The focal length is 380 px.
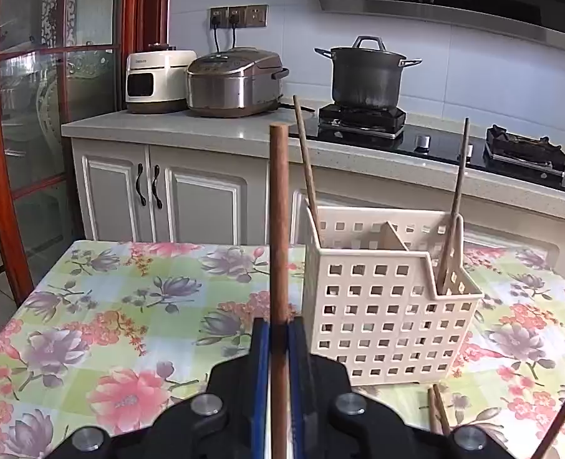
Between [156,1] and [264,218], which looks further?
[156,1]

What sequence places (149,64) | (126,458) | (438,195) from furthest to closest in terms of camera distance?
(149,64) > (438,195) > (126,458)

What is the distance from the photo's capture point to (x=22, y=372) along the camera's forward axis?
11.90 inches

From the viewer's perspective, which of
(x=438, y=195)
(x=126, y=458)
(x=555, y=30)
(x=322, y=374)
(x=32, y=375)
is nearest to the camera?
(x=126, y=458)

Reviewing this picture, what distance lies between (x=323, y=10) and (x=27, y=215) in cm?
132.2

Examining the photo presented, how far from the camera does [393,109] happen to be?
0.985 m

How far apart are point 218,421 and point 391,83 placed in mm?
1004

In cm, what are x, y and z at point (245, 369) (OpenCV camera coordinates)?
(-0.9, 3.4, 9.0)

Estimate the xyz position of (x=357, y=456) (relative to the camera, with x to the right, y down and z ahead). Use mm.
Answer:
(15, 44, 64)

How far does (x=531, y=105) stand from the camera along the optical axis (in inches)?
40.87

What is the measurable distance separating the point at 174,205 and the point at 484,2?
3.618 feet

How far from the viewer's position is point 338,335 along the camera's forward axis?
29.6cm

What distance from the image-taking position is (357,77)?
3.025ft

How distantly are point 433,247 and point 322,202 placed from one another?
52.2cm

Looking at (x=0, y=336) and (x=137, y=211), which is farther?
(x=137, y=211)

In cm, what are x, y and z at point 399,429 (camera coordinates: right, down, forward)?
(2.3, 3.9, 6.6)

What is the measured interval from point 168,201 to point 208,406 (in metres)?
1.036

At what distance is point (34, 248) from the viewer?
128.1 cm

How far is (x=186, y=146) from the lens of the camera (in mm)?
930

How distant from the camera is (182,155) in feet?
3.196

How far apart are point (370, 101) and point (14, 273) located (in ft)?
4.304

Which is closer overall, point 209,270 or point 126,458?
point 126,458

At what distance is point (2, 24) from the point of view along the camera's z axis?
35.03 inches
